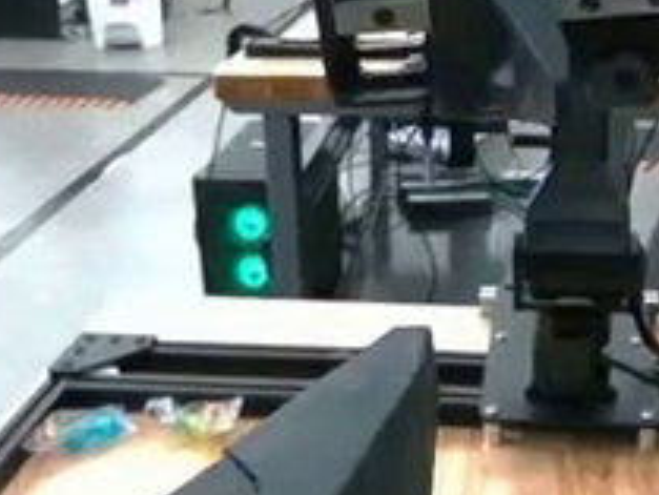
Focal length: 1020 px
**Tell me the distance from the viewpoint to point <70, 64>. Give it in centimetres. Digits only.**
541.2

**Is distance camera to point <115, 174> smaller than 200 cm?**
no

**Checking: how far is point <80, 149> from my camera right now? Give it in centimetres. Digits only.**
418.3

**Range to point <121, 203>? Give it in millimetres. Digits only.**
3667

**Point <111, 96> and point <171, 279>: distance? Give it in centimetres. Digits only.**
202.8

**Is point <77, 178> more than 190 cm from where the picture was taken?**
yes

